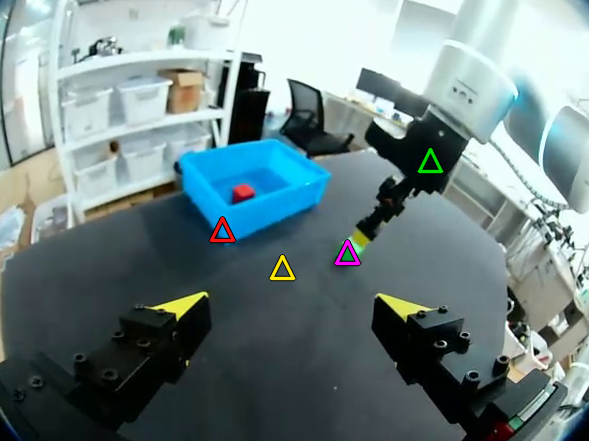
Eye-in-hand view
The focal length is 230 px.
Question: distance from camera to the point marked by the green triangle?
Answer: ~20.0 cm.

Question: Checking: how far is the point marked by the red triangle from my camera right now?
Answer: ~31.0 cm.

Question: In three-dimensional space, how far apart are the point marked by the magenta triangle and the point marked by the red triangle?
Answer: ~19.3 cm.

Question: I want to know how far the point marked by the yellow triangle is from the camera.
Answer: ~31.7 cm.

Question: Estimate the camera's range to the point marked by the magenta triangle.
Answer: ~34.6 cm.

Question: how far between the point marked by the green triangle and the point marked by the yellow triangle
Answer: ~23.7 cm.

